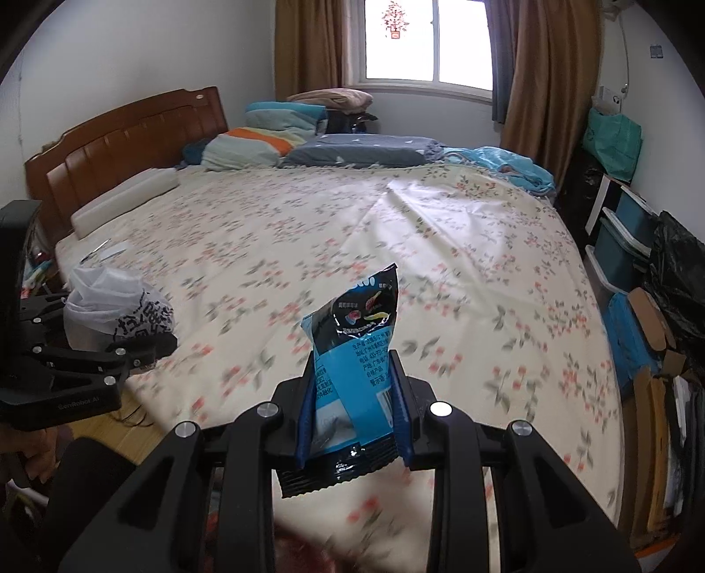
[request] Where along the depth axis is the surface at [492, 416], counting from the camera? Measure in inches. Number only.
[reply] 9.8
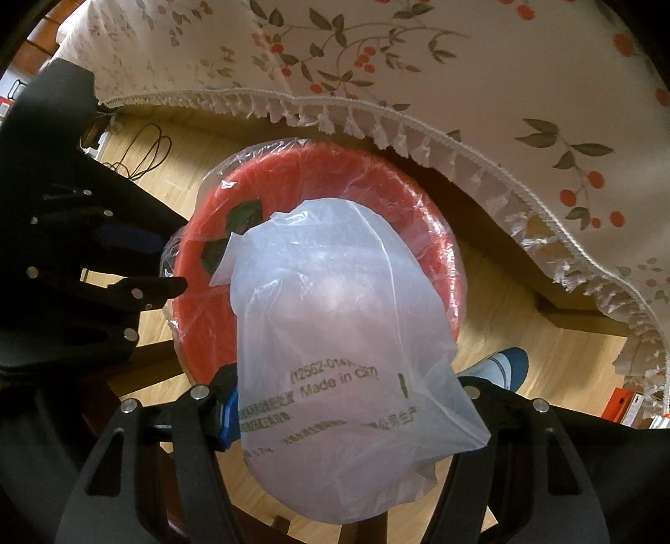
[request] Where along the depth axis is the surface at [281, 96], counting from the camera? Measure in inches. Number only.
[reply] 7.1
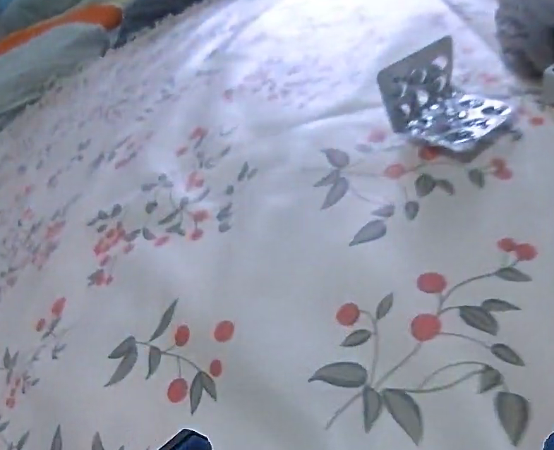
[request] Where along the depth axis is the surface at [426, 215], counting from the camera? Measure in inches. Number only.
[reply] 7.6
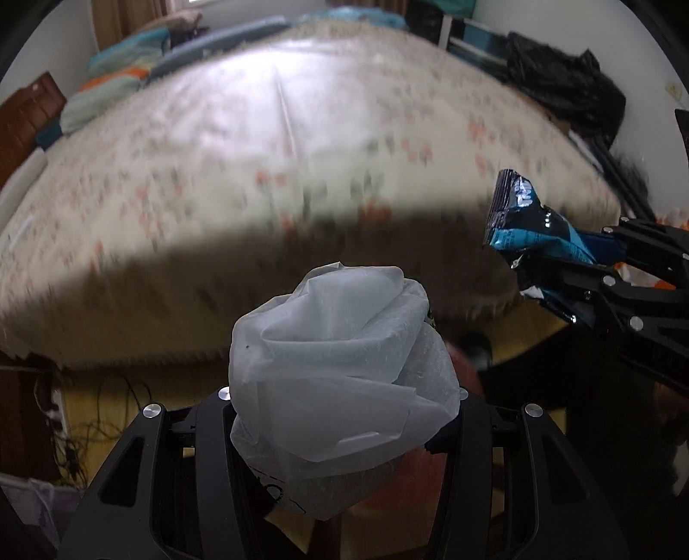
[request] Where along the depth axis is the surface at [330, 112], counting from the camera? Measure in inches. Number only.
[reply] 11.3
